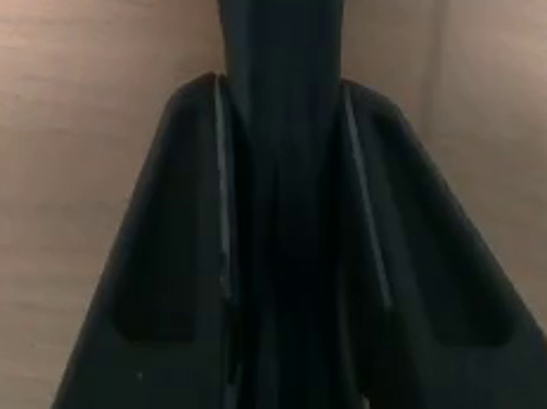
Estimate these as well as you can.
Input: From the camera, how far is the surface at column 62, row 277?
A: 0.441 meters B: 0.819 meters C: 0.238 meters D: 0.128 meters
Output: D
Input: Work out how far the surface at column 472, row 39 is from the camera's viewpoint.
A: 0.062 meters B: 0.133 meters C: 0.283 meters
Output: B
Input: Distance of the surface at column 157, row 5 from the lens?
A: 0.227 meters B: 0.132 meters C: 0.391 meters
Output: B
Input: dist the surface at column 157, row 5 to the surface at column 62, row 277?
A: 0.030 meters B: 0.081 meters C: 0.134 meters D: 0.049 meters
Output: D
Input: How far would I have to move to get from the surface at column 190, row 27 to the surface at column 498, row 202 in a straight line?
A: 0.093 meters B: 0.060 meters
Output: B
